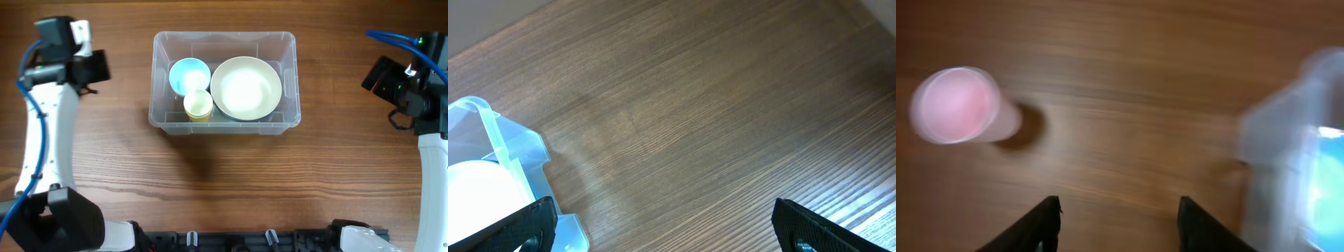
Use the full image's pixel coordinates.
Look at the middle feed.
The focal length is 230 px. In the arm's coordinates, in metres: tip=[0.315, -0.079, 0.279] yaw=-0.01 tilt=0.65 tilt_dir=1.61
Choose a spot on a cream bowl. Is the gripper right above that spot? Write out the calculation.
Cream bowl: at (476, 189)
Going straight down, the gripper lands at: (677, 184)
Offset right in the image ~ -0.290 m
Offset up in the image ~ -0.008 m
Image right, in the arm's axes = (cos(yaw), sin(yaw)) = (cos(-0.01), sin(-0.01)) = (1.000, -0.010)
Image up, in the arm's axes = (-sin(yaw), cos(yaw)) = (0.010, 1.000)
Move = offset right * image right + offset up * image up = -0.290 * (1.000, -0.010) + (-0.008) * (0.010, 1.000) = (-0.290, -0.005) m
Goal = tip + move = (0.315, -0.079) + (-0.290, -0.005) = (0.025, -0.084) m
Distance to move = sqrt((-0.290)**2 + (-0.005)**2) = 0.290 m
Lined up (within 0.02 m)? 0.290 >= 0.02, so no
